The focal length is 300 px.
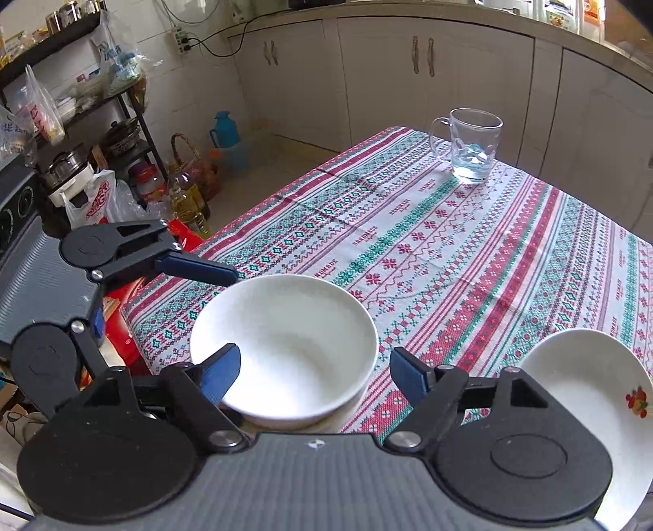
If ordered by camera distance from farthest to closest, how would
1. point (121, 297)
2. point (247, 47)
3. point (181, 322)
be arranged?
point (247, 47)
point (121, 297)
point (181, 322)

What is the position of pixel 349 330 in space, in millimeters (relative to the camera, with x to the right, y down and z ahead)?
(19, 28, 170)

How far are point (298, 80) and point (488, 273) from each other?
138.6cm

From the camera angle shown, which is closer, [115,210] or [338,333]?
[338,333]

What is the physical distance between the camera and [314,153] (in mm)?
1541

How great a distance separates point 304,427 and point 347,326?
6.1 cm

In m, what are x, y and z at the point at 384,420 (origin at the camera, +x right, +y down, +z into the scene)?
(0.054, 0.109, 0.217)

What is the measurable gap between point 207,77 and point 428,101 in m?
1.25

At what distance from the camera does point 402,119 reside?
102.5 cm

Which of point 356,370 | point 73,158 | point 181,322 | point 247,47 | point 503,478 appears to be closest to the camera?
point 503,478

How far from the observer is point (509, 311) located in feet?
0.84

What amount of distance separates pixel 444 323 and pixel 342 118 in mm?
1249

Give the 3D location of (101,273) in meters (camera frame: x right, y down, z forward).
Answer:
(-0.131, -0.005, 0.152)

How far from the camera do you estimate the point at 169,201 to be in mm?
1203

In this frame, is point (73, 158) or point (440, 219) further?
point (73, 158)

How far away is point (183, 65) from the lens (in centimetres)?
124.8

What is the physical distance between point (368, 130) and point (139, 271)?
1.25 meters

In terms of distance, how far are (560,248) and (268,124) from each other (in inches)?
68.22

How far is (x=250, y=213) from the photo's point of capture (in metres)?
0.43

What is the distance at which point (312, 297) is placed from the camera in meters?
0.19

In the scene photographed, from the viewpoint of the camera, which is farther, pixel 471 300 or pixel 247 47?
pixel 247 47

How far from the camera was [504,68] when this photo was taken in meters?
0.60

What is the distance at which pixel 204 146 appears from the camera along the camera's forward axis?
5.105 ft
